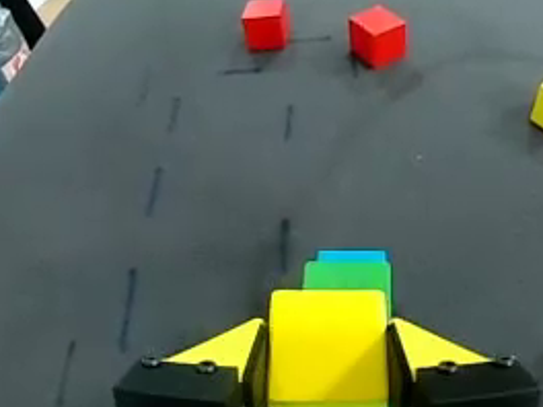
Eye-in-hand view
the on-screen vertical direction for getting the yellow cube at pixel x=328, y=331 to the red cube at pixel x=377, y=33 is up
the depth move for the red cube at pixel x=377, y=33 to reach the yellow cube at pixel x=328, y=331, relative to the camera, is closer
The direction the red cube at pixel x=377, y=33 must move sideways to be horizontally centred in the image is left.
